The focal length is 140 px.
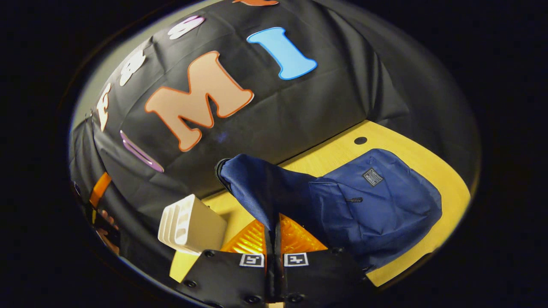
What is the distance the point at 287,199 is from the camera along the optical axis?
186 millimetres

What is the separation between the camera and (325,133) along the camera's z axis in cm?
54.5

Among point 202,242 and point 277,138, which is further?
point 277,138

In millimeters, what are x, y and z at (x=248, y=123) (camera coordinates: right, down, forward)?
(-93, -139, 477)

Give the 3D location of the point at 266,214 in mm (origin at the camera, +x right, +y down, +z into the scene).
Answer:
(-7, 59, 117)

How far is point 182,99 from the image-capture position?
0.383 m

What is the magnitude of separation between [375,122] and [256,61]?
63.1 cm

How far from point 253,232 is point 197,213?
37.2cm

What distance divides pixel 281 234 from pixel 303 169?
1.393ft

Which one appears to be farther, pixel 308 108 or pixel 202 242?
pixel 308 108

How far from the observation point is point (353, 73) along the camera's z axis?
40.0cm

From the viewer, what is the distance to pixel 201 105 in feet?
1.356

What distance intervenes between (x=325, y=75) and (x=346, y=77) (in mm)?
106

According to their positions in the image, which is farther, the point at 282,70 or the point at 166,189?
the point at 166,189

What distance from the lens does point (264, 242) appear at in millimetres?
85

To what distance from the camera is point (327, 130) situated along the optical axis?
21.21 inches

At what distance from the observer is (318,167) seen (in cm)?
47.5
